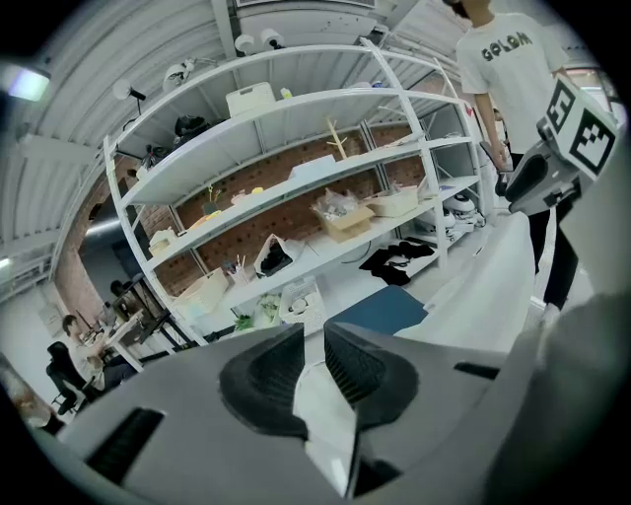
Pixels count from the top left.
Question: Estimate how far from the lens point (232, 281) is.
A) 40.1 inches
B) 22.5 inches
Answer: A

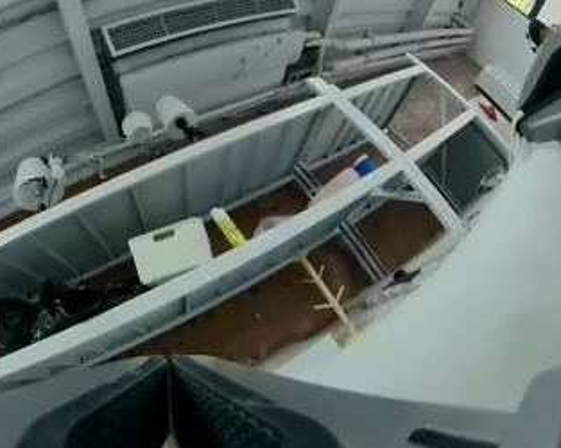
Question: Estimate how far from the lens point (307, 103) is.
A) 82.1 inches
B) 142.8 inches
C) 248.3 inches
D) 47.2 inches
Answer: D

